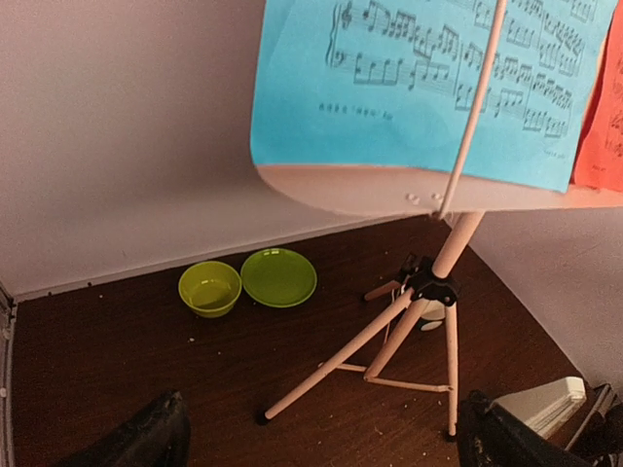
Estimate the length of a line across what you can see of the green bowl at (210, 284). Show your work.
Real size ≈ 10.7 cm
Edge pixels: (190, 308), (231, 267)
Apparent size = √((231 - 190)² + (308 - 267)²) = 58 px
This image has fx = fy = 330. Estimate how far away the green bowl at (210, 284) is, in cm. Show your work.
Distance = focal length · real size / apparent size = 330 · 10.7 / 58 = 60.9 cm
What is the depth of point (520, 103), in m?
0.137
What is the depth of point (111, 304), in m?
0.531
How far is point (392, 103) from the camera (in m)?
0.116
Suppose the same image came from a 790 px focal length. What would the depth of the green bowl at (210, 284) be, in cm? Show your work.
Distance = focal length · real size / apparent size = 790 · 10.7 / 58 = 145.7 cm
